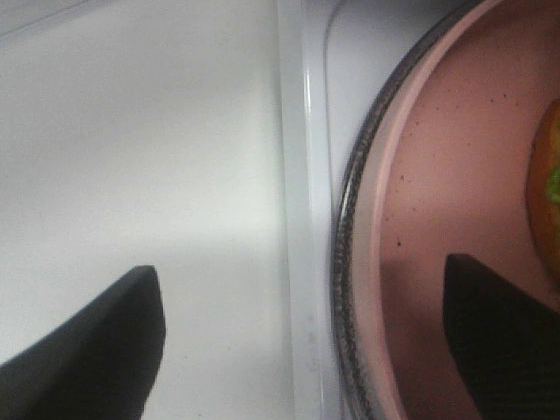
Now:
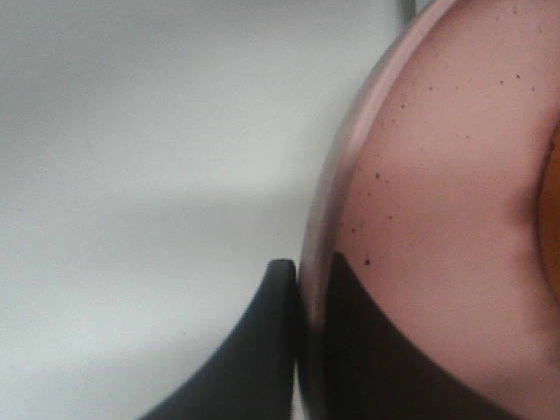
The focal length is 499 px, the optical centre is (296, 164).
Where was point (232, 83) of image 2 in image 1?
[114, 212]
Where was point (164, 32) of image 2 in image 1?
[46, 166]
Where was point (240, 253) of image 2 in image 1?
hidden
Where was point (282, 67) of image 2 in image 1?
[165, 195]
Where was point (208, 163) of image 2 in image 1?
[85, 290]
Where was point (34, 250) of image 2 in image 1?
out of view
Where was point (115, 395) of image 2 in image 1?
out of view
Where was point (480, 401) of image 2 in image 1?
on the gripper
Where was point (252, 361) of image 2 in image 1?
on the gripper
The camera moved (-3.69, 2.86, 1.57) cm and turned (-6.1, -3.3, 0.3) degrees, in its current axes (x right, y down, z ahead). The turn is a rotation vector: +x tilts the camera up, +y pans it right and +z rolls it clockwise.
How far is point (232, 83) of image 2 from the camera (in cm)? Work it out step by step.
Same point in image 1: (114, 212)
Lens distortion: small
Without the rotation = (114, 212) rotated by (6.1, 3.3, -0.3) degrees = (147, 159)
Parallax in x = 147 - 232 = -85 px
Pixels from centre = 147 - 296 = -149 px
Depth = (focal length · move right - pixels from centre · move ahead) / parallax = (499 · (-3.69) - (-149) · 1.57) / (-85) = (-1841.31 - (-233.93)) / (-85) = -1607.38 / (-85) = 18.9 cm
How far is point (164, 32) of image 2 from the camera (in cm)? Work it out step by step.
Same point in image 1: (46, 166)
Lens distortion: small
Without the rotation = (46, 166) rotated by (6.1, 3.3, -0.3) degrees = (80, 115)
Parallax in x = 80 - 164 = -84 px
Pixels from centre = 80 - 296 = -216 px
Depth = (focal length · move right - pixels from centre · move ahead) / parallax = (499 · (-3.69) - (-216) · 1.57) / (-84) = (-1841.31 - (-339.12)) / (-84) = -1502.19 / (-84) = 17.9 cm
